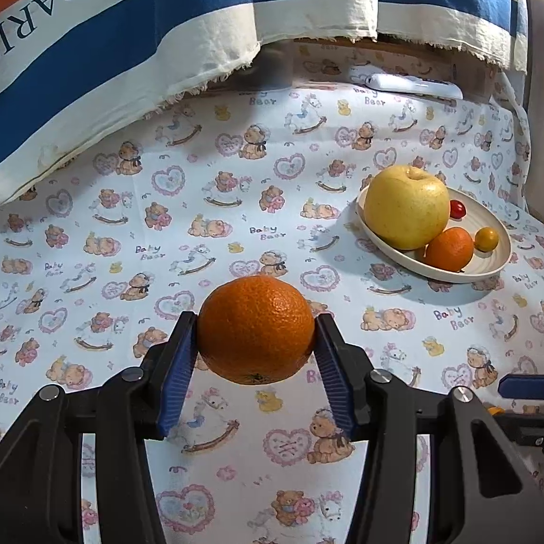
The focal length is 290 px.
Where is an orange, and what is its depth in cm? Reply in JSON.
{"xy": [255, 326], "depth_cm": 9.9}
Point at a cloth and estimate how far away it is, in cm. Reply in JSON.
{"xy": [84, 272], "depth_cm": 28.9}
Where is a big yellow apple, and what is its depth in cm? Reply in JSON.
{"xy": [406, 211], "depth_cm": 22.6}
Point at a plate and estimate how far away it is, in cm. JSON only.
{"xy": [485, 264], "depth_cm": 24.0}
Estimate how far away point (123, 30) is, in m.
0.171
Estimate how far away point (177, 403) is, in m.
0.079
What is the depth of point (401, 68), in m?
0.374
